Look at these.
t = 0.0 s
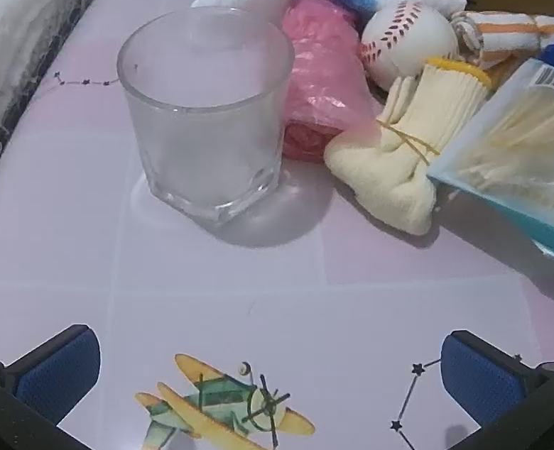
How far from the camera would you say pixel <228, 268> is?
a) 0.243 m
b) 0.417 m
a
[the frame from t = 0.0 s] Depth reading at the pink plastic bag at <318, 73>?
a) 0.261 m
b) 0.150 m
a
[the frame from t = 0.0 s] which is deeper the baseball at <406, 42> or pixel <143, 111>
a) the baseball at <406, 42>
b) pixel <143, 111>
a
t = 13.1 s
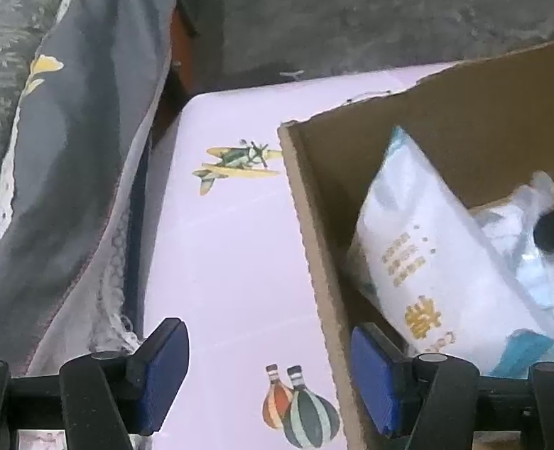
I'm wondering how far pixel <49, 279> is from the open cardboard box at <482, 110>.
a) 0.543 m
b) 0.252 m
b
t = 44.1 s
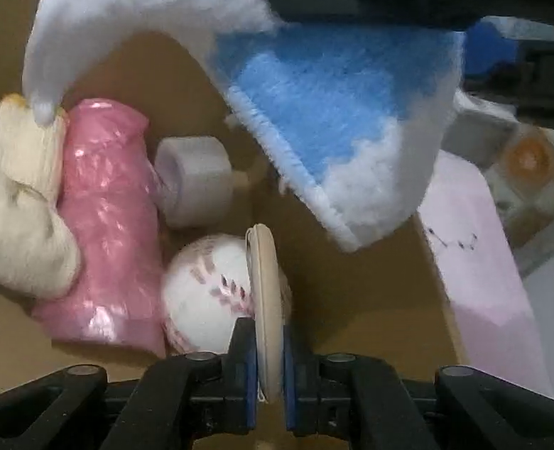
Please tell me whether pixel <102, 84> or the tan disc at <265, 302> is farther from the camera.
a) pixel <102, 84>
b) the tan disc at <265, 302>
a
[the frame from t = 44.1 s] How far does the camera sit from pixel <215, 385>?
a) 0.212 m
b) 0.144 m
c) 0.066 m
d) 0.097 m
d
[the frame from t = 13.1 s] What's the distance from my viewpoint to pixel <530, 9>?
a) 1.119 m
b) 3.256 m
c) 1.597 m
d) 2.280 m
a
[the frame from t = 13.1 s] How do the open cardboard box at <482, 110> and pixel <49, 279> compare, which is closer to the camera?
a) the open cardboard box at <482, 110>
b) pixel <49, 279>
a
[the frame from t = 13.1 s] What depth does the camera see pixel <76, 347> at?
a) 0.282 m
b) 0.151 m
a
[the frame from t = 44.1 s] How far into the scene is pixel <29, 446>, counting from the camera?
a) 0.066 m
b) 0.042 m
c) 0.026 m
a
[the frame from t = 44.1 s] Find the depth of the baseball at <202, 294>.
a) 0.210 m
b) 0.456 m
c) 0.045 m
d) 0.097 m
a
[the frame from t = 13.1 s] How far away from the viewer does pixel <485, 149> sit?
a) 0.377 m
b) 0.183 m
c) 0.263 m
c
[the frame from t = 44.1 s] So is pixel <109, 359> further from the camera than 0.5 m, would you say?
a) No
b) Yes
a
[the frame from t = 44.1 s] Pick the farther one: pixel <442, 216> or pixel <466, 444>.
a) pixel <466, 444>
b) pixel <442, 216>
b
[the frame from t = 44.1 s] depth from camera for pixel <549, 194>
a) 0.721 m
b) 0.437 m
a
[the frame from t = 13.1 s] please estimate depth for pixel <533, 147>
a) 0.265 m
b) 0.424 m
a
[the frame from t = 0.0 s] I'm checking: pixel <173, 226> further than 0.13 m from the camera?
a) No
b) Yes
b
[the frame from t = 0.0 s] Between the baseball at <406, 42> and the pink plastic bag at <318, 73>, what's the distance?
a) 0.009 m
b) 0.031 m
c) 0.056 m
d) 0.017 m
c
